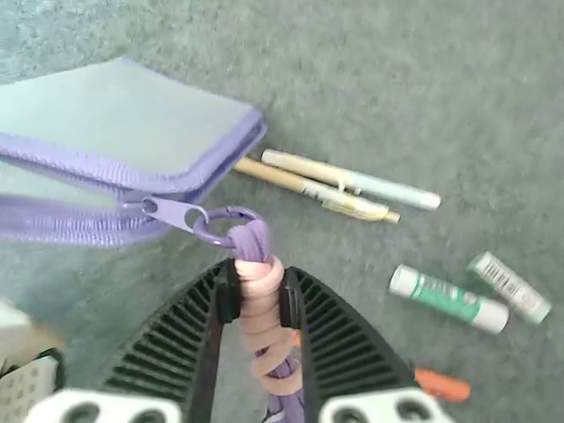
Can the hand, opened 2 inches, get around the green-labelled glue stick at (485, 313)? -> yes
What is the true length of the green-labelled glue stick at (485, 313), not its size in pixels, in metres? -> roughly 0.083 metres
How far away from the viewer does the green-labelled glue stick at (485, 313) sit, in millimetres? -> roughly 280 millimetres
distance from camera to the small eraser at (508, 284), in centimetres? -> roughly 28.8 centimetres
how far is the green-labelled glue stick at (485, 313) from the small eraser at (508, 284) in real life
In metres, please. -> roughly 0.029 metres
